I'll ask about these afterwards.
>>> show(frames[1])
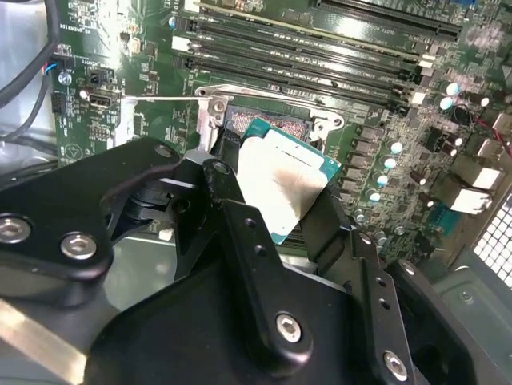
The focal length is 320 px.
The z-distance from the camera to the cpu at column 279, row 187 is 15 cm.
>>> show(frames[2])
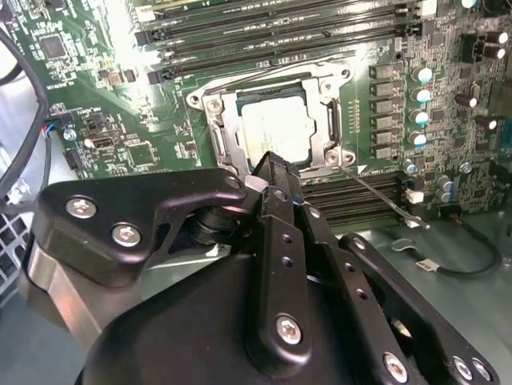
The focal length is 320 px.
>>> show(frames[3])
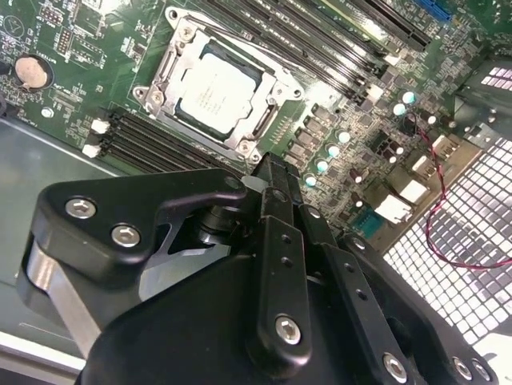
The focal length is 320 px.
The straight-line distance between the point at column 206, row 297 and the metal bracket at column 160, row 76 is 18 cm.
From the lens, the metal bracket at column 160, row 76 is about 21 cm away.
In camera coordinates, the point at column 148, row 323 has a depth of 6 cm.
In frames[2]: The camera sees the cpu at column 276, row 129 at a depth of 20 cm.
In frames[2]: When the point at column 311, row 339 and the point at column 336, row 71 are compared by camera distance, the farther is the point at column 336, row 71.
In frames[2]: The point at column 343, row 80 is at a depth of 19 cm.
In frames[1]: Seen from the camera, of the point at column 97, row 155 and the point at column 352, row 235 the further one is the point at column 352, row 235.
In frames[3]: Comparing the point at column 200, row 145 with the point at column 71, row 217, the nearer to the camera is the point at column 71, row 217.
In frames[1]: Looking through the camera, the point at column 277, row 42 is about 19 cm away.
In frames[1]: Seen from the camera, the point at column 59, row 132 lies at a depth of 22 cm.
